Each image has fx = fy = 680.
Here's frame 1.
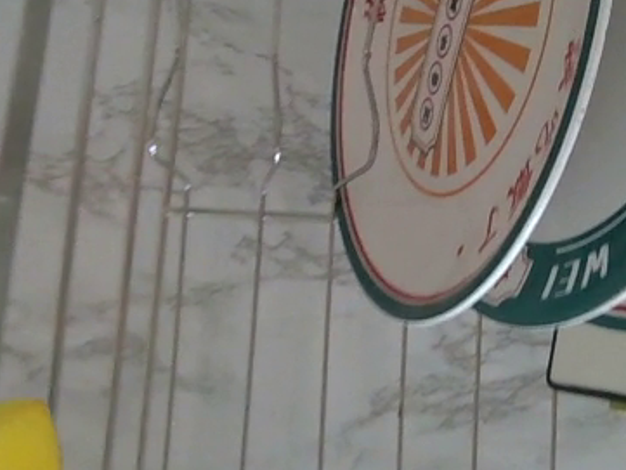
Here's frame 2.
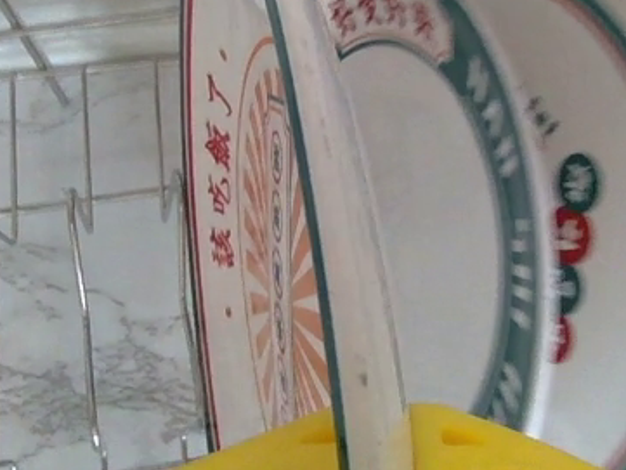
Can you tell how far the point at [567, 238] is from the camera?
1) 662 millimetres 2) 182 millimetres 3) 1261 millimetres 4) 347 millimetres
2
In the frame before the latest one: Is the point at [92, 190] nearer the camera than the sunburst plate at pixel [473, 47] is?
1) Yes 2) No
2
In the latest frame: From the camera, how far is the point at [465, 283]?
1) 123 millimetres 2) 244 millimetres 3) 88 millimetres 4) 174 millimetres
4
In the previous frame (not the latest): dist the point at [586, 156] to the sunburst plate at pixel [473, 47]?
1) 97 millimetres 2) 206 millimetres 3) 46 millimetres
3
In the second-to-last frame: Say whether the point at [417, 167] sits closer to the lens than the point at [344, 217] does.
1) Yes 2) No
1
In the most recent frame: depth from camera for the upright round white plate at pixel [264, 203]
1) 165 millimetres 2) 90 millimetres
1
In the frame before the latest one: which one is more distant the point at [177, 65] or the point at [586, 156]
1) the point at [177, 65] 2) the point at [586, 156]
1
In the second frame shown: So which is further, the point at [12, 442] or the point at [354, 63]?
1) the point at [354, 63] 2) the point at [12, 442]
2
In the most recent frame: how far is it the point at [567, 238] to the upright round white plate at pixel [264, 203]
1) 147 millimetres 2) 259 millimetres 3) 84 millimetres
3
